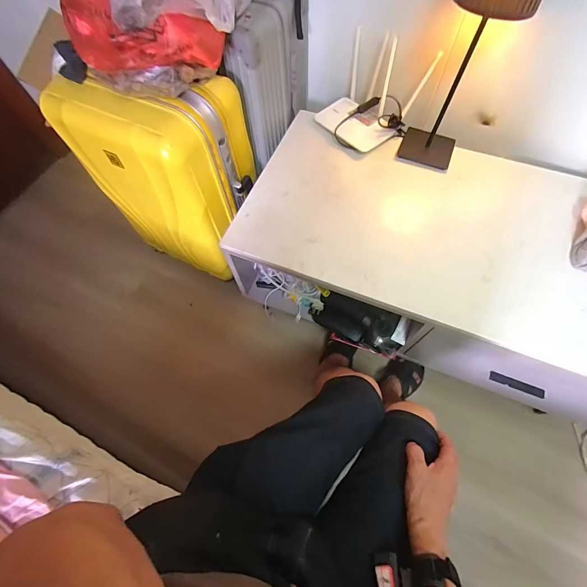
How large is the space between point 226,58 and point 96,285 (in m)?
0.858

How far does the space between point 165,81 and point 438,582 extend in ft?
2.796

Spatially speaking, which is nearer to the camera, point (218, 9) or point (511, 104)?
point (218, 9)

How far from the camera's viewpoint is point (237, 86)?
71.8 centimetres

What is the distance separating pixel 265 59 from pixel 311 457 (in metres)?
0.798

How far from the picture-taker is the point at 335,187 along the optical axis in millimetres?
770

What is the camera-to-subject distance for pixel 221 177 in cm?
74.9

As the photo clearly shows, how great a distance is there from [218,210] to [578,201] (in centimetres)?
86.3

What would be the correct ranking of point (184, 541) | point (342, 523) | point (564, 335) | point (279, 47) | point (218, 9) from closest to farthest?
point (184, 541) < point (342, 523) < point (218, 9) < point (564, 335) < point (279, 47)

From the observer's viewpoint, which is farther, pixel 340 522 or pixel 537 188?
pixel 537 188

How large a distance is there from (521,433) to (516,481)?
13.3 centimetres

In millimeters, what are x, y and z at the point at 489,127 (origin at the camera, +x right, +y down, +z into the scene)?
(495, -420, 802)

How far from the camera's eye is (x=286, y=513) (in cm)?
43.5

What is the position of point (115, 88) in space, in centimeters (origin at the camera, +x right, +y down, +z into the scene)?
(-33.2, -38.4, 59.3)

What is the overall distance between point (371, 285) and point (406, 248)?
124 mm

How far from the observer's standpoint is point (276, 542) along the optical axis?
1.241 ft

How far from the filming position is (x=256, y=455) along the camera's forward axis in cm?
46.4

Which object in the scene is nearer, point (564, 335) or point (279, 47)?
point (564, 335)

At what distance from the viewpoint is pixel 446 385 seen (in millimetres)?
1041

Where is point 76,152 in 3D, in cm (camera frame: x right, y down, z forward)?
(-51.8, -33.6, 75.7)

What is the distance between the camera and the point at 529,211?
0.719 m

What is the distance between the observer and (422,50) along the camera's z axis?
771 mm

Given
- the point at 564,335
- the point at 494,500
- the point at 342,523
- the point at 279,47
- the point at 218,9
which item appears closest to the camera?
the point at 342,523
